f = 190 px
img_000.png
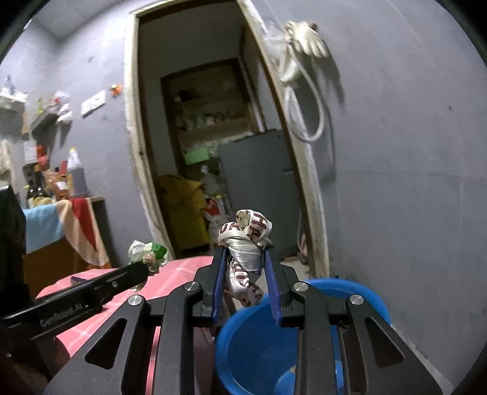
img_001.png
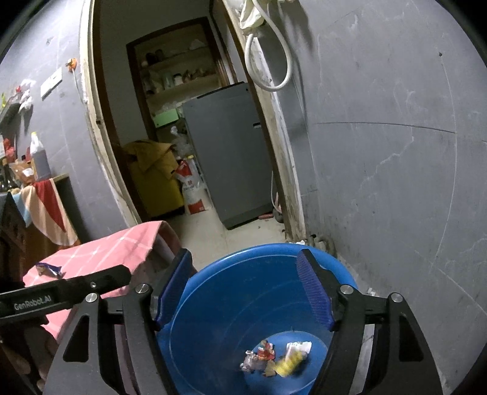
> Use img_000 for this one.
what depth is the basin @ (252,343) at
approximately 11.2 inches
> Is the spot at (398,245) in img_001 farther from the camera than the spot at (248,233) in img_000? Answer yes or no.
yes
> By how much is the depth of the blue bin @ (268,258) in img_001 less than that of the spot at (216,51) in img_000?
51.0 inches
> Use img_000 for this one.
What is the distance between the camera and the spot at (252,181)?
approximately 43.9 inches
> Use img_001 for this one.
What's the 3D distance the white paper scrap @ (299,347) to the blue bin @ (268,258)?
approximately 9.7 inches
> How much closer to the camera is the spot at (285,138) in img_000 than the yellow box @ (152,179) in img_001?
25.9 inches
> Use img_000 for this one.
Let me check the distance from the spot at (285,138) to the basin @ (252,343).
approximately 33.3 inches
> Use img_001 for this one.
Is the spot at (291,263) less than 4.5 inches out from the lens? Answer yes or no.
no
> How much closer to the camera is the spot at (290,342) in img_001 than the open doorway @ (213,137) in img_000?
62.9 inches
